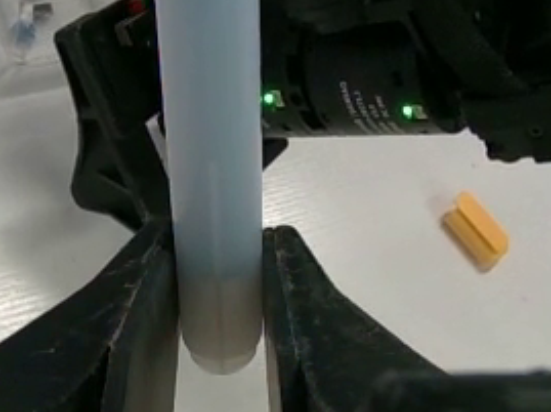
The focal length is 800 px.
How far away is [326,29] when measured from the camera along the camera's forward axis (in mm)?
259

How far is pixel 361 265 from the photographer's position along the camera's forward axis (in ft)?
1.534

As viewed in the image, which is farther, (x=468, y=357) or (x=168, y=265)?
(x=468, y=357)

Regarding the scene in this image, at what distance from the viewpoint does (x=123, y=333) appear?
9.2 cm

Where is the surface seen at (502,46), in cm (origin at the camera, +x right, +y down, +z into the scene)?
(7.1, -5.0, 24.9)

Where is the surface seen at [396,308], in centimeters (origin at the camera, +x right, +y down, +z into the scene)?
(6.8, 5.8, 46.3)

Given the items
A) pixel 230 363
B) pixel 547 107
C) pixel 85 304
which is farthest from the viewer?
pixel 547 107

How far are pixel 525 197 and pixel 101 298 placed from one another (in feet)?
1.556

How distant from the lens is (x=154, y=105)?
1.078 feet

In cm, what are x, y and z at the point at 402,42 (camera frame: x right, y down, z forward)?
(4.1, -5.4, 26.0)

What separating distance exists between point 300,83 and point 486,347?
252 millimetres

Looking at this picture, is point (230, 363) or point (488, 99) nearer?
point (230, 363)

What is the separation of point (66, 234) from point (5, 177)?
44mm

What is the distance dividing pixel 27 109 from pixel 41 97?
12mm

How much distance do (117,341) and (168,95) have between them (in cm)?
4.2

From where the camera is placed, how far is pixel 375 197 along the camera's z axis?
49.2 cm

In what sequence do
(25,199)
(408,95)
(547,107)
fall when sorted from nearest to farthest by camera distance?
(547,107) → (408,95) → (25,199)

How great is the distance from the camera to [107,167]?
14.18 inches

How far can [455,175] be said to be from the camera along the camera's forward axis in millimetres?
524

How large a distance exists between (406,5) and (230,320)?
0.462 ft

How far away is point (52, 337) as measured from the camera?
91 mm

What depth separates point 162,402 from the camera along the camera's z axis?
0.266 feet
